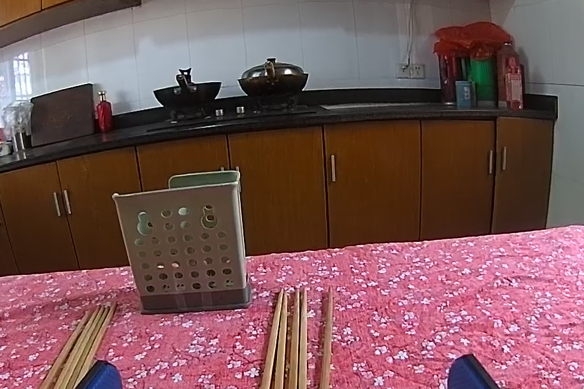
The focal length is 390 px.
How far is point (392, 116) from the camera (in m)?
1.496
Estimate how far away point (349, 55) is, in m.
1.910
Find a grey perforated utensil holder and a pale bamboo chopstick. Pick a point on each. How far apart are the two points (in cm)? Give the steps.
Grey perforated utensil holder: at (185, 230), depth ≈ 39.7 cm
Pale bamboo chopstick: at (274, 330), depth ≈ 37.9 cm
Gap in the image plane ≈ 13.5 cm
Depth gap = 39.7 - 37.9 = 1.8 cm
Total distance = √(gap in the image plane² + depth gap²) = √(13.5² + 1.8²) = 13.6 cm
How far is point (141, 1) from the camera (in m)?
1.713
